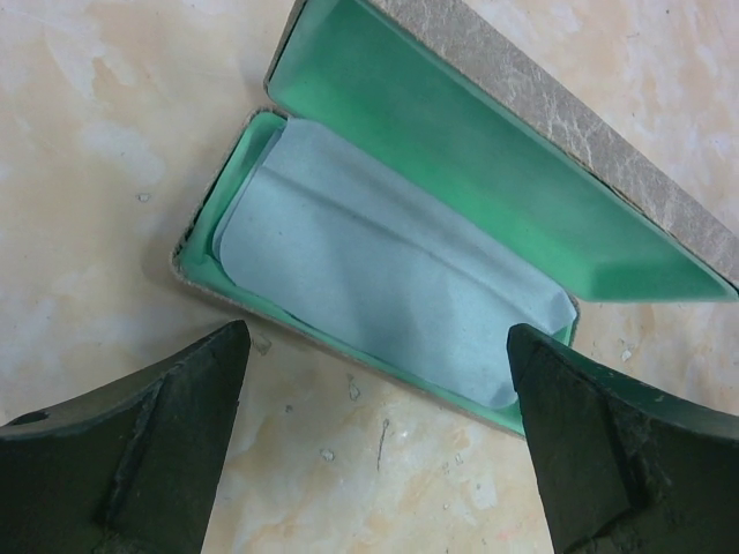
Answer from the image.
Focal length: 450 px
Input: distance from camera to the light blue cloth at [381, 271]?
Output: 17 cm.
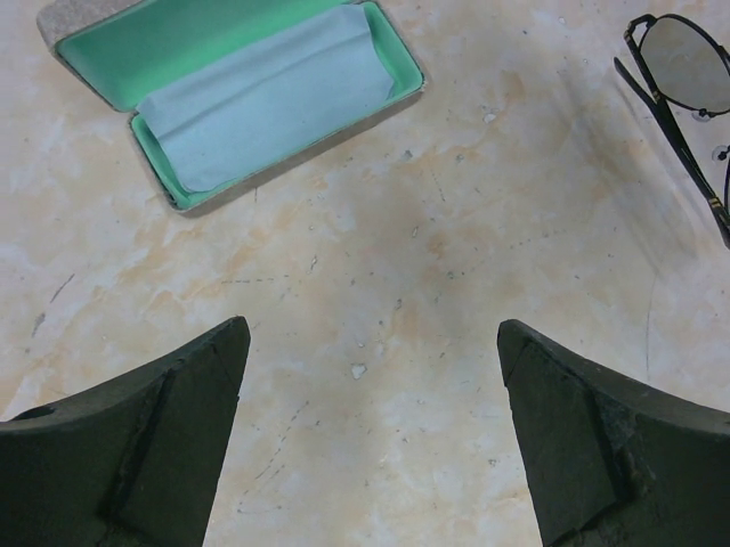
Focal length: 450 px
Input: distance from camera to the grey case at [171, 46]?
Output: 22 cm.
